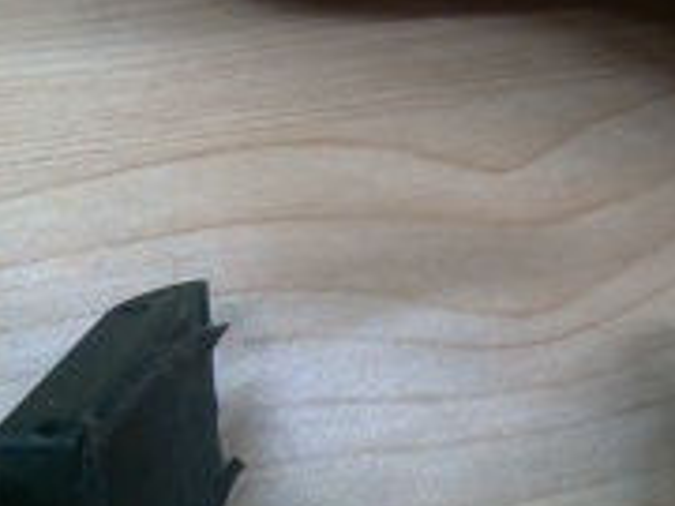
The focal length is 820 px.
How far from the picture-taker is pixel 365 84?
0.136 metres

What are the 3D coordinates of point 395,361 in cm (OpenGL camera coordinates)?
(0.8, -1.5, -11.1)

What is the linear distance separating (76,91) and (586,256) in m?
0.086

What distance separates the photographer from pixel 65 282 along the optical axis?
12.0cm

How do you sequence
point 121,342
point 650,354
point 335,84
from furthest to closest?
point 335,84 → point 650,354 → point 121,342

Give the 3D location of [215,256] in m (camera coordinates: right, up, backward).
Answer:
(-0.018, -0.001, -0.121)

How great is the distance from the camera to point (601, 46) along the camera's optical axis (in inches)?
5.44

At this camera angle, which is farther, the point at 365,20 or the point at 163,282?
the point at 365,20

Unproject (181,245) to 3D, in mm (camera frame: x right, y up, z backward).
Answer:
(-23, 1, -122)

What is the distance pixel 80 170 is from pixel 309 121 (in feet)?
0.119

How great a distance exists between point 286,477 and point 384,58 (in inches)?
2.85

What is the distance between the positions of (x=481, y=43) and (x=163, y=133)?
2.17 inches

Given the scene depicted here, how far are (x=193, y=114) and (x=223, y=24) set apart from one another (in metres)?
0.020

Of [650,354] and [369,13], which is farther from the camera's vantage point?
[369,13]

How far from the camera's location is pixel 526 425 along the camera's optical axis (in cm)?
10.5

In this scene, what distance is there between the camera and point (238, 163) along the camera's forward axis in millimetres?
130

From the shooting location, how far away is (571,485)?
0.100 metres

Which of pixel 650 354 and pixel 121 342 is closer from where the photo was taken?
pixel 121 342

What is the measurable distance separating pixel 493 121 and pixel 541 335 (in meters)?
0.038

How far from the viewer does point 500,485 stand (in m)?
0.101

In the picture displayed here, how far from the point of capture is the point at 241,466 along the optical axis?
0.341 ft

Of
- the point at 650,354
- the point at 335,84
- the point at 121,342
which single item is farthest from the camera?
the point at 335,84

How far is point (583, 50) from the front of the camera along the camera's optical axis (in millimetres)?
138
